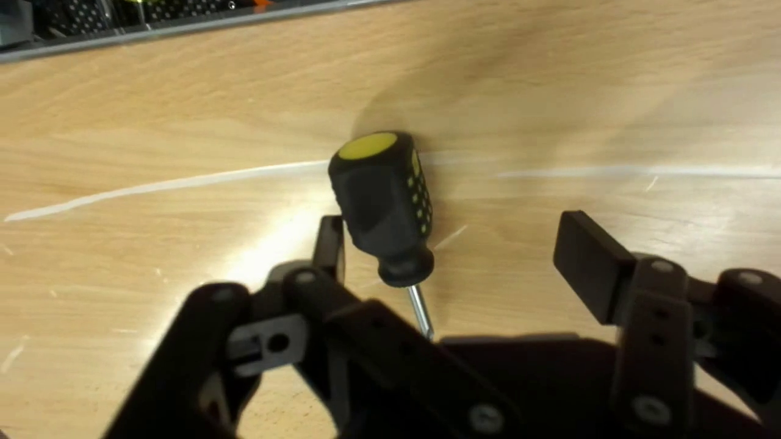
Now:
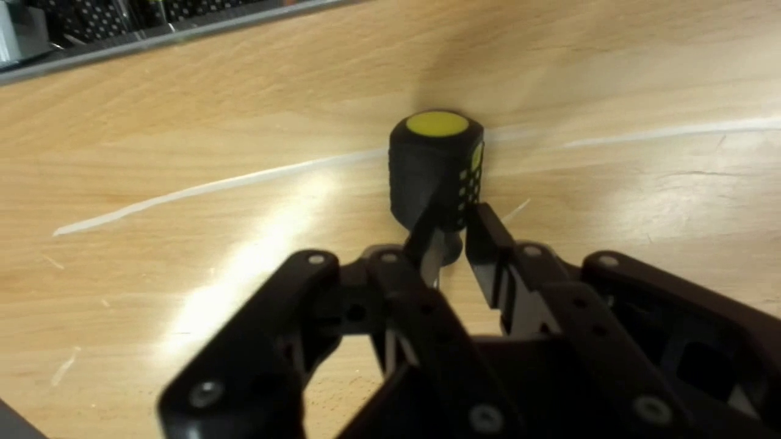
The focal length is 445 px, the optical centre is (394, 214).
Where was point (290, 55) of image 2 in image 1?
[231, 64]
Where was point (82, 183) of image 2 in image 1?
[33, 172]
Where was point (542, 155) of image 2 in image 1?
[477, 182]
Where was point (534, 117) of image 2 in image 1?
[468, 145]
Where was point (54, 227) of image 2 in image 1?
[6, 213]
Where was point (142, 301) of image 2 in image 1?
[90, 295]
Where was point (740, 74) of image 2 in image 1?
[668, 118]
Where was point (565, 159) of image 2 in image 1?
[500, 188]
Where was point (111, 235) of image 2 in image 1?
[61, 225]
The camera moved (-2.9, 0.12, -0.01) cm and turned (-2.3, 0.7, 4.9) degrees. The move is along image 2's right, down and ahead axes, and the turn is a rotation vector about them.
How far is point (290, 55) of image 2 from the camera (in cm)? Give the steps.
Same point in image 1: (231, 64)
Lens distortion: small
Corrected for the turn = (231, 64) rotated by (2.3, -0.7, -4.9) degrees = (209, 58)
Shift in x = 209 - 290 = -81 px
Pixels from centre = 209 - 394 = -185 px
Depth = (focal length * move right - pixels from centre * move ahead) / shift = (445 * (-2.9) - (-185) * (-0.01)) / (-81) = (-1290.5 - 1.85) / (-81) = -1292.35 / (-81) = 16.0 cm
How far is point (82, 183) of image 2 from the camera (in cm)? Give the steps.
Same point in image 1: (33, 172)
Lens distortion: small
Corrected for the turn = (33, 172) rotated by (2.3, -0.7, -4.9) degrees = (20, 185)
Shift in x = 20 - 82 = -62 px
Pixels from centre = 20 - 394 = -374 px
Depth = (focal length * move right - pixels from centre * move ahead) / shift = (445 * (-2.9) - (-374) * (-0.01)) / (-62) = (-1290.5 - 3.74) / (-62) = -1294.24 / (-62) = 20.9 cm
